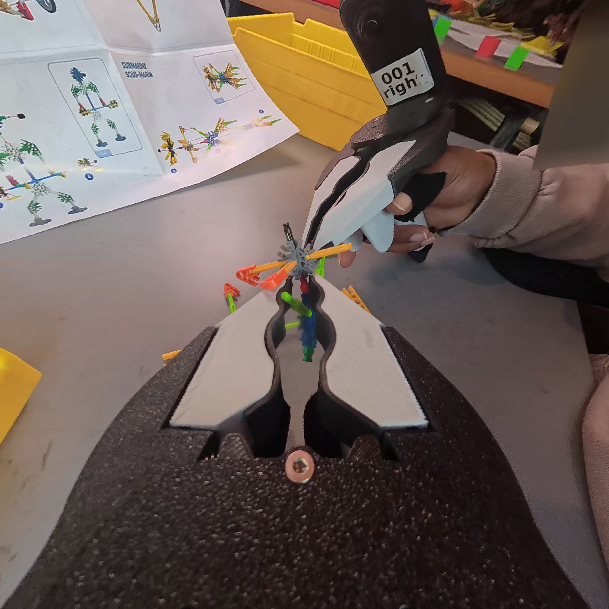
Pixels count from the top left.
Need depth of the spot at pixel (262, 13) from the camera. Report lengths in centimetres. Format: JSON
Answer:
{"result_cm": 59.3}
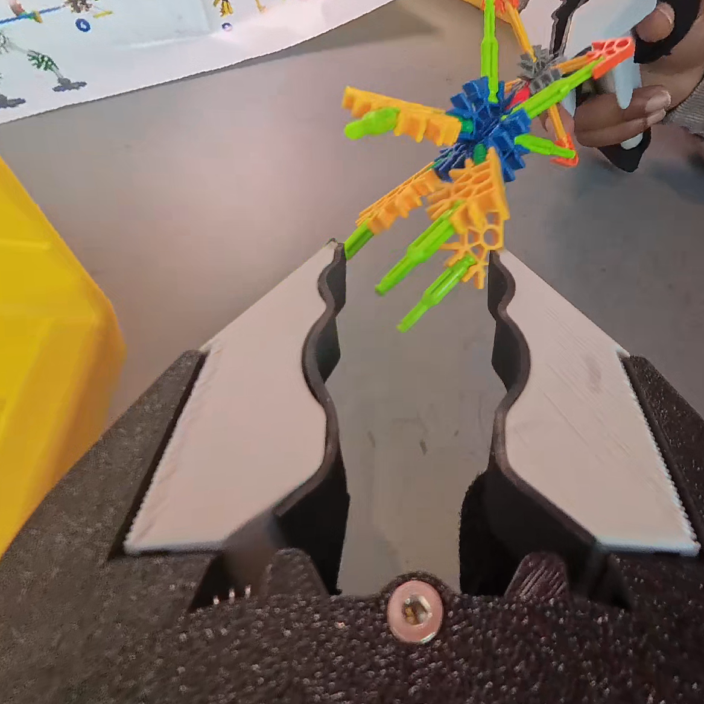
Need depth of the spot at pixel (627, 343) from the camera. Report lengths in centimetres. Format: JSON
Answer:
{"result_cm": 24.4}
